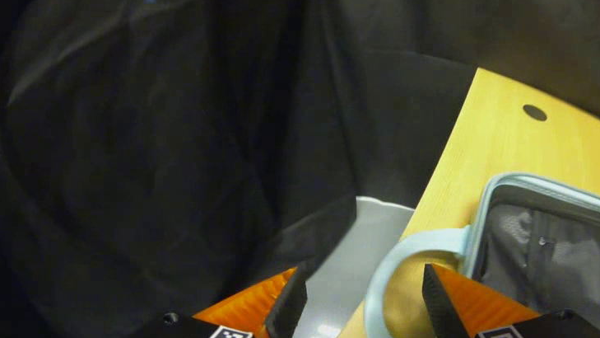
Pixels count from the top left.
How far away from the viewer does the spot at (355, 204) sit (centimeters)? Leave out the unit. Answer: 99.8
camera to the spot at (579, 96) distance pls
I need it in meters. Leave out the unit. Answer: 0.297
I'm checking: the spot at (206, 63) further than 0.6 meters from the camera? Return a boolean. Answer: False
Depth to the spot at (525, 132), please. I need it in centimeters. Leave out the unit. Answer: 31.0
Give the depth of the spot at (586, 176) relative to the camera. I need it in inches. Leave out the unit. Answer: 8.9
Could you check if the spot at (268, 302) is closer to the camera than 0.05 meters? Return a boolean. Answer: False
